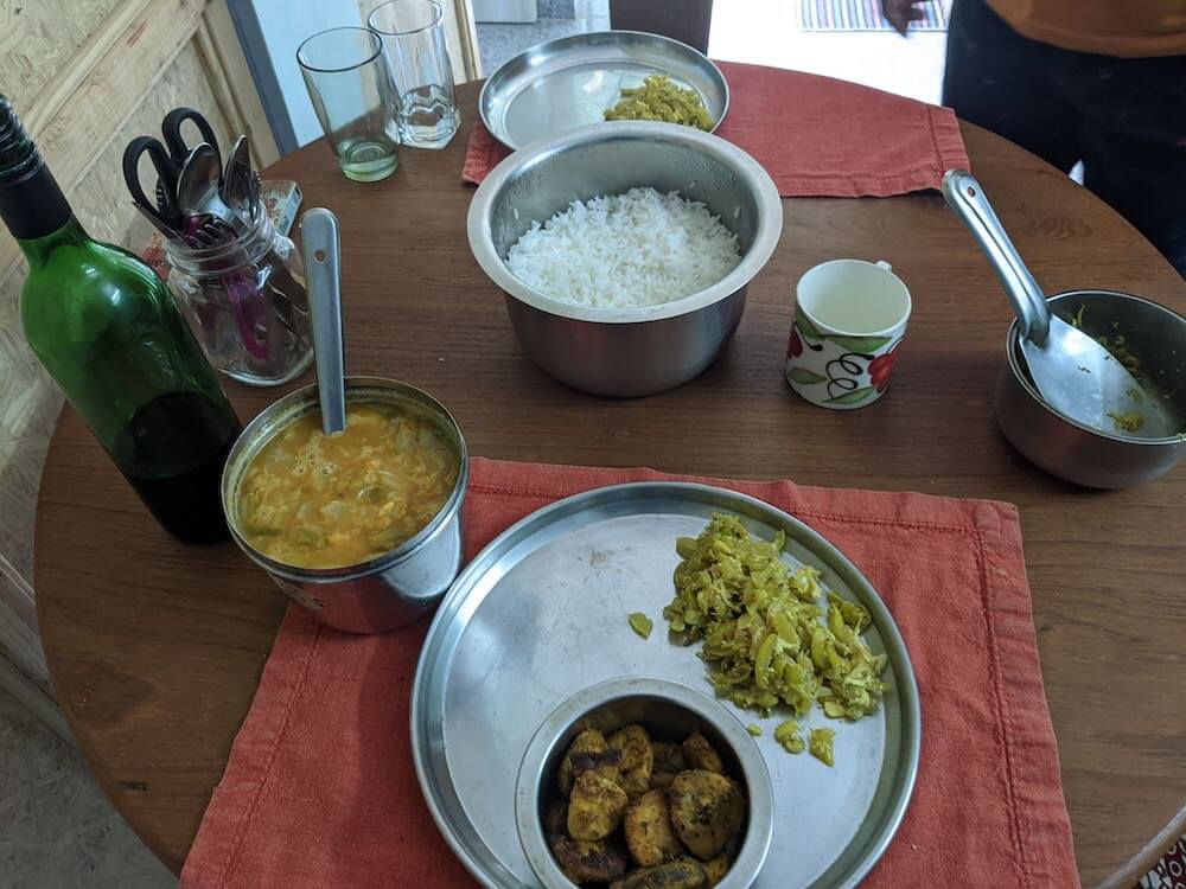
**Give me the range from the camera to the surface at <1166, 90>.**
965 millimeters

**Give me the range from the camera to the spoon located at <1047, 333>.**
763 millimeters

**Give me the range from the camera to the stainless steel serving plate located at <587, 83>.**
1071 millimeters

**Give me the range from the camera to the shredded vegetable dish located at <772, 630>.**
663 millimeters

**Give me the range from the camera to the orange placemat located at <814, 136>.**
994 millimeters

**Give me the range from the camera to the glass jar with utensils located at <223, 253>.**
741 millimeters

